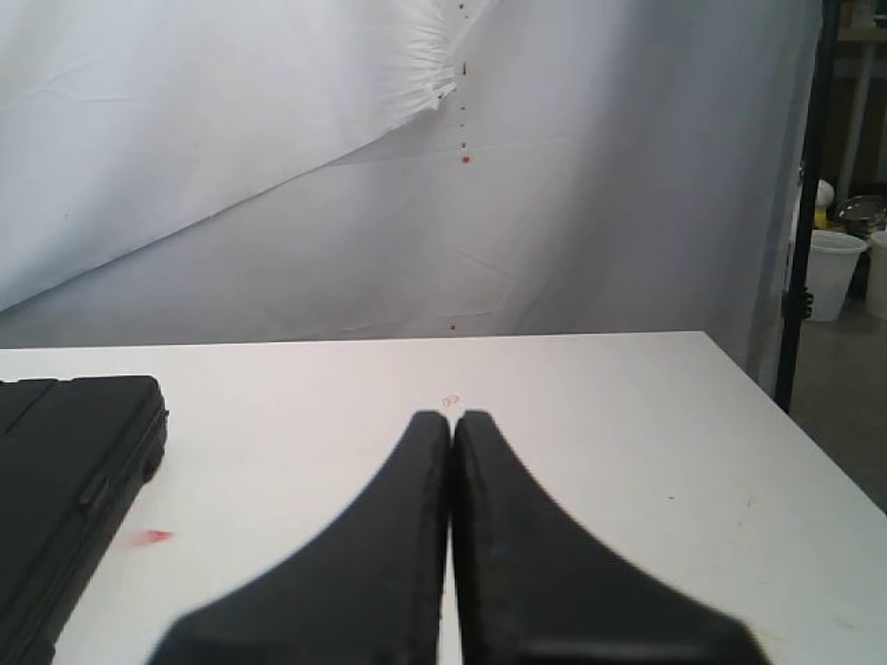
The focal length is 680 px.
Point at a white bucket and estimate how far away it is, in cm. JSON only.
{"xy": [836, 252], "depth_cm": 264.0}
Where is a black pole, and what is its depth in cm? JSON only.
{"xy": [796, 301], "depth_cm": 102.0}
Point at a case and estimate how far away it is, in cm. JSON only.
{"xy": [81, 439], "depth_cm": 44.5}
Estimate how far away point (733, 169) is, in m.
1.010
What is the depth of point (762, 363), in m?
1.129
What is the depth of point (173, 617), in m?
0.388
